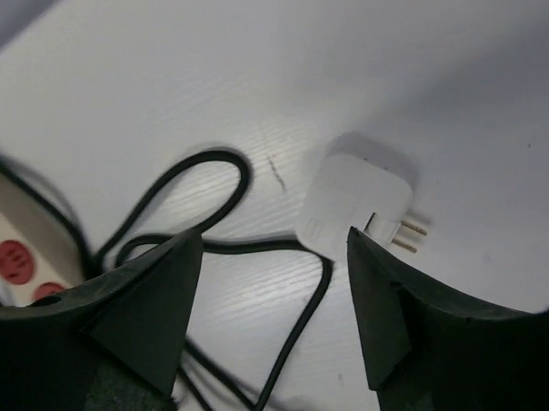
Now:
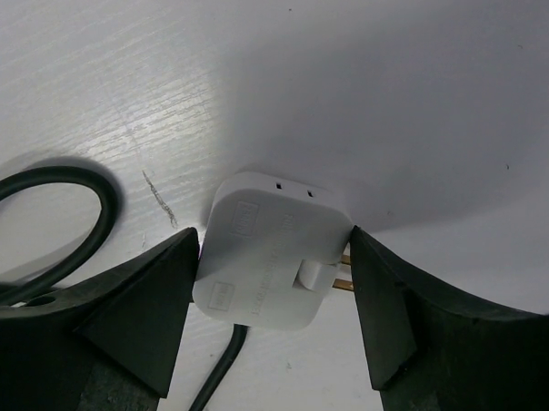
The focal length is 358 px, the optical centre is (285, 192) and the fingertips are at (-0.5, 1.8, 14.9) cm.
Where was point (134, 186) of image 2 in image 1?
[261, 164]
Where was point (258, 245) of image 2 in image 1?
[343, 197]
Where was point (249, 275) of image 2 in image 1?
[334, 218]
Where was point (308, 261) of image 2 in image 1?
[377, 215]
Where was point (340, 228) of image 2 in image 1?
[403, 194]
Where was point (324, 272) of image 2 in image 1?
[387, 227]
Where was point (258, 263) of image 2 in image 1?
[341, 211]
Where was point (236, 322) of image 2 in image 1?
[324, 255]
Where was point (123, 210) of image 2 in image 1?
[252, 181]
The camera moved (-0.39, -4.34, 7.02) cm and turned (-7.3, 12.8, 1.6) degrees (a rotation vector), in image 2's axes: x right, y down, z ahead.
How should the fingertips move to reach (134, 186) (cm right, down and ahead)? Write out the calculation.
Same point in image 1: (261, 164)
Lens distortion: small
With the camera's turn undone = (261, 164) rotated by (7.3, -12.8, -1.6) degrees = (175, 117)
Disparity in y = 117 - 186 = -69 px
Pixels from centre = 117 - 192 = -75 px
Depth = (focal length * move down - pixels from centre * move ahead) / disparity = (358 * (-4.34) - (-75) * 7.02) / (-69) = (-1553.72 - (-526.5)) / (-69) = -1027.22 / (-69) = 14.9 cm
Right of the camera = (x - centre x) * depth / focal length = (134 - 285) * 14.9 / 358 = -6.3 cm
Down from the camera = (y - centre y) * depth / focal length = (186 - 192) * 14.9 / 358 = -0.2 cm
Offset = (right, down, depth) - fingertips = (-6.3, -0.2, 14.9) - (-0.5, 1.8, 14.9) = (-5.8, -2.0, 0.0) cm
If I closed now, would that point be between the fingertips? no
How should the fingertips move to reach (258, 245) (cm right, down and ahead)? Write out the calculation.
Same point in image 1: (343, 197)
Lens distortion: small
With the camera's turn undone = (343, 197) rotated by (7.3, -12.8, -1.6) degrees = (262, 151)
Disparity in y = 151 - 245 = -94 px
Pixels from centre = 151 - 192 = -41 px
Depth = (focal length * move down - pixels from centre * move ahead) / disparity = (358 * (-4.34) - (-41) * 7.02) / (-94) = (-1553.72 - (-287.82)) / (-94) = -1265.9 / (-94) = 13.5 cm
Right of the camera = (x - centre x) * depth / focal length = (258 - 285) * 13.5 / 358 = -1.0 cm
Down from the camera = (y - centre y) * depth / focal length = (245 - 192) * 13.5 / 358 = 2.0 cm
Offset = (right, down, depth) - fingertips = (-1.0, 2.0, 13.5) - (-0.5, 1.8, 14.9) = (-0.5, 0.2, -1.4) cm
If I closed now, would that point be between the fingertips? maybe
